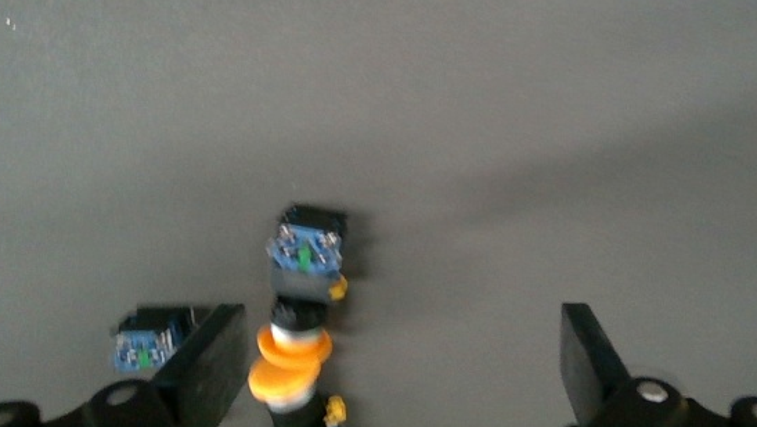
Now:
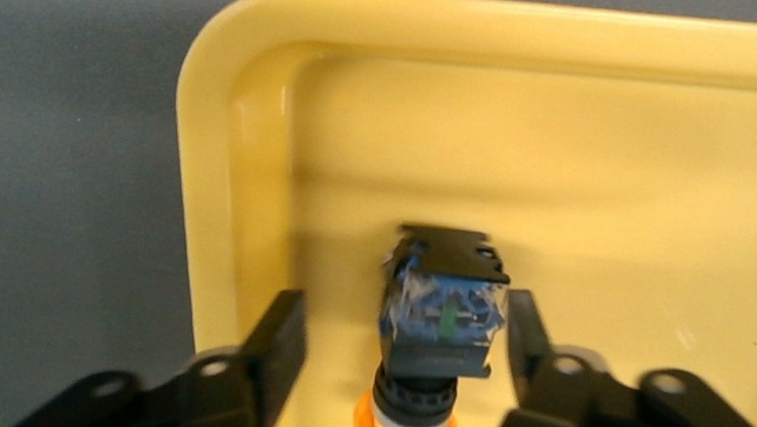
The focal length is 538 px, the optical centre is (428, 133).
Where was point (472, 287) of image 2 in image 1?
moved
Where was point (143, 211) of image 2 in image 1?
out of view
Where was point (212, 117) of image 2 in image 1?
out of view
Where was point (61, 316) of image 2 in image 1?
out of view
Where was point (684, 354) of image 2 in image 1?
out of view
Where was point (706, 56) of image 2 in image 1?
out of view
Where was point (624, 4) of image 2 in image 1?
out of view
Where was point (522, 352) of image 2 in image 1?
on the gripper
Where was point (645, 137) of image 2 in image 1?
out of view
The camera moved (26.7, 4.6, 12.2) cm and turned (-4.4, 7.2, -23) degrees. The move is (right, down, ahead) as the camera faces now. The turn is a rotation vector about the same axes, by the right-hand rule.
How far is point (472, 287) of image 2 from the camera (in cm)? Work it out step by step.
In image 1: it moved, so can't triangulate
Depth by eye ≈ 16.2 cm
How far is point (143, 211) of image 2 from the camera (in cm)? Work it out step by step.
In image 1: out of view, so can't triangulate
Depth by eye ≈ 19.4 cm
